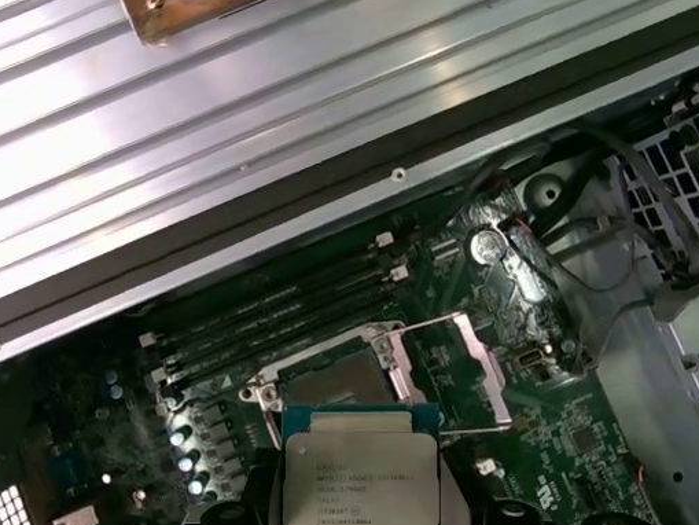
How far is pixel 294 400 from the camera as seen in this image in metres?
0.311

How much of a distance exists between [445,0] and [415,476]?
30.9 cm

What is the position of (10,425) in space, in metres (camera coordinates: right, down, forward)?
(-0.157, 0.075, 0.250)

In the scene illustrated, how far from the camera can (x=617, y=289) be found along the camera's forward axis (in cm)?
33.3

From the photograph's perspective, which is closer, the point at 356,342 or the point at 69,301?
the point at 69,301

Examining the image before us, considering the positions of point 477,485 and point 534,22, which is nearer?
point 477,485

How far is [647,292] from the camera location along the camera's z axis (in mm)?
336

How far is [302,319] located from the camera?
12.39 inches

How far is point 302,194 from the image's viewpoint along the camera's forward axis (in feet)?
0.556

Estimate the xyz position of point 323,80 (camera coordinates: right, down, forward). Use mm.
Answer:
(-17, -118, 346)

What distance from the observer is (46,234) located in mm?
338

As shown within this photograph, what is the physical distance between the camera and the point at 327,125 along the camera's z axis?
0.344 m

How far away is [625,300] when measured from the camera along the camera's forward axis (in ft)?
1.095

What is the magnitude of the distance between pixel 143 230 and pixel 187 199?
0.109ft

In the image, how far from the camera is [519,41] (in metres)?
0.347

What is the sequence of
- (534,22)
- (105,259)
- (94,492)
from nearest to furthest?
(105,259) → (94,492) → (534,22)

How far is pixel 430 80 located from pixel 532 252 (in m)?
0.127

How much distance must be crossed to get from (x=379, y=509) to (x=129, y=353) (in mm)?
218

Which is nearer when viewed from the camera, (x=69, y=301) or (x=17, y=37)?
(x=69, y=301)

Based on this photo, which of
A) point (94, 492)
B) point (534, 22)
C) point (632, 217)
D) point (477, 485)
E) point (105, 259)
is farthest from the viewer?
point (534, 22)

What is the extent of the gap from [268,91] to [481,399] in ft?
0.755

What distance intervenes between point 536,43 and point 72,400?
1.181 feet

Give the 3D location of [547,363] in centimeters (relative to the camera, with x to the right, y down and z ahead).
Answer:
(11.4, 5.8, 31.6)
